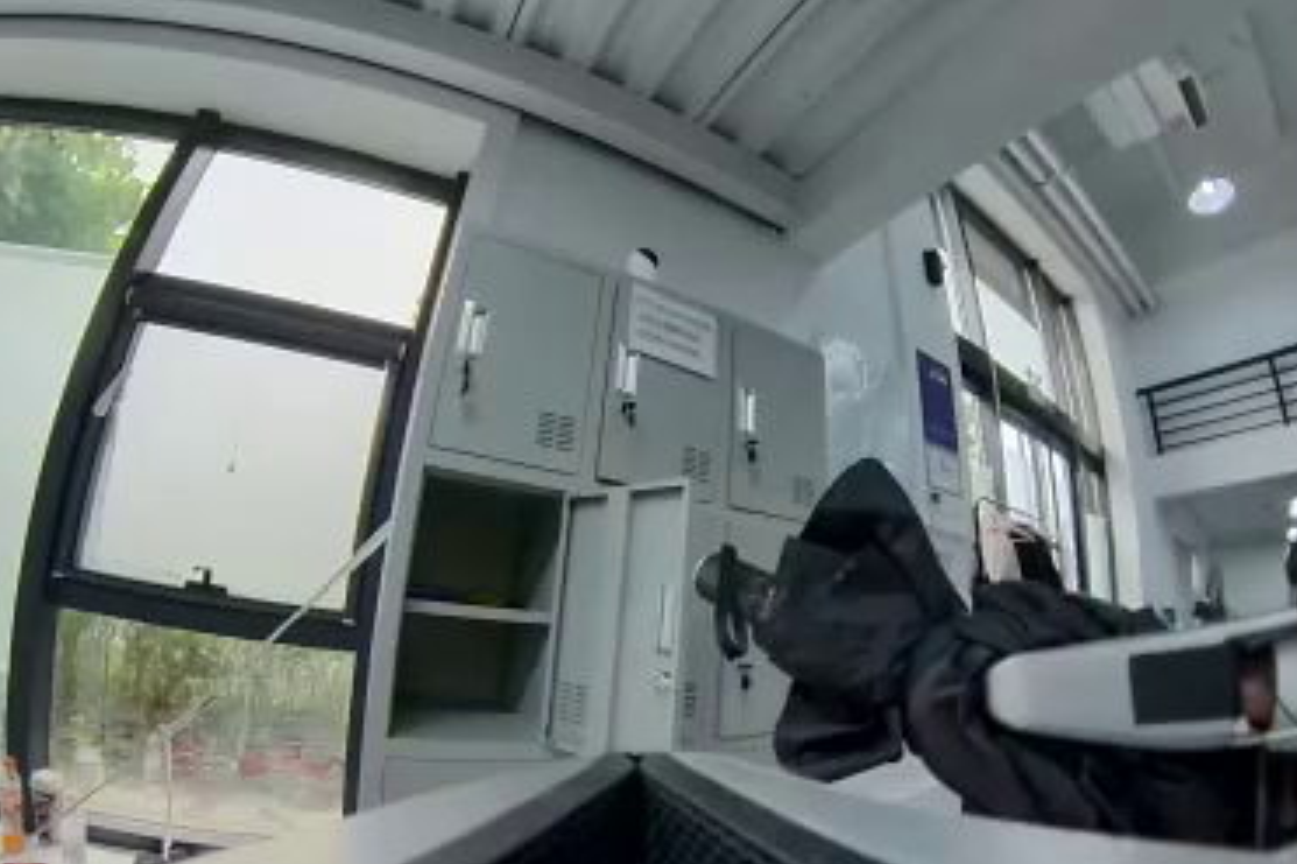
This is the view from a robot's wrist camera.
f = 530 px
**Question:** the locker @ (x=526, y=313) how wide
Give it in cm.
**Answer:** 24.2 centimetres

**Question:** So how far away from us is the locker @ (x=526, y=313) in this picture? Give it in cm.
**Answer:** 92.1 centimetres

